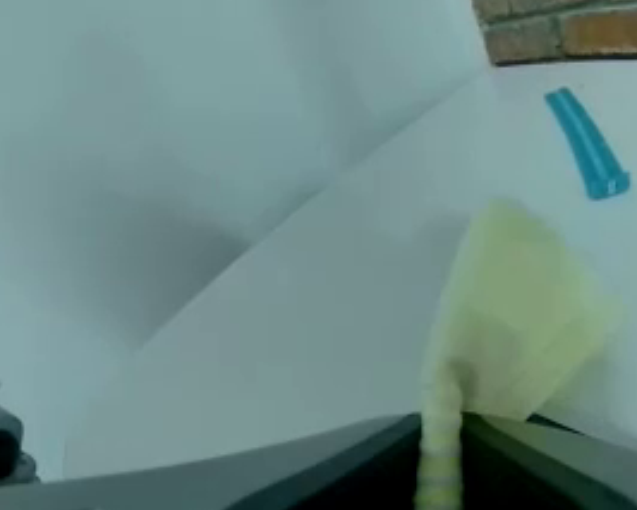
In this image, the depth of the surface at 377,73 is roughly 36 cm.
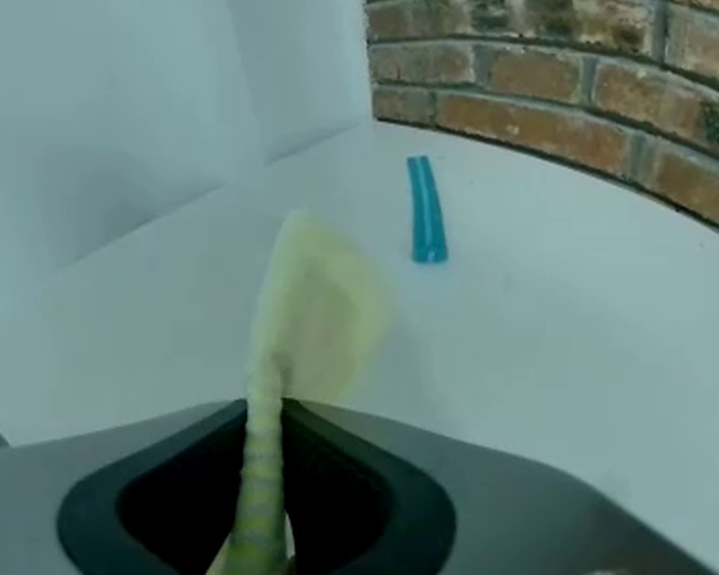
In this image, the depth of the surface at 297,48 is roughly 32 cm.
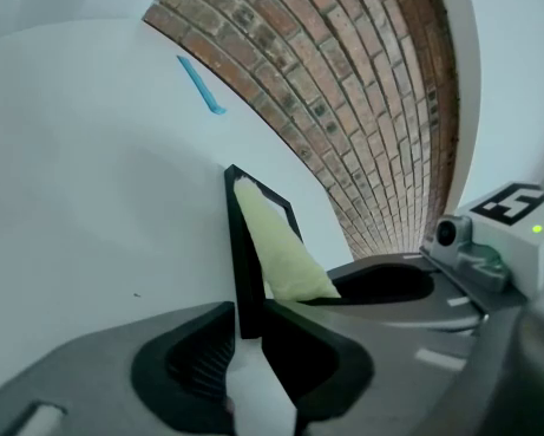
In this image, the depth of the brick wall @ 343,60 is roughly 38 cm.
